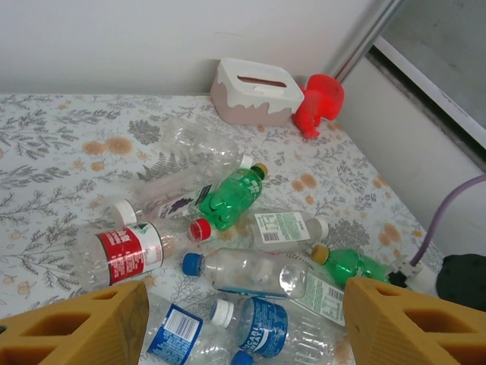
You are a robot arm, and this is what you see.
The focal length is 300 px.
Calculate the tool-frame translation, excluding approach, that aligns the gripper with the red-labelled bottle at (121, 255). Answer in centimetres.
Left 13.6 centimetres, then down 14.4 centimetres.

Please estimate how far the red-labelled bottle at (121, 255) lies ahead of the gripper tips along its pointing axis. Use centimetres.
19.5 centimetres.

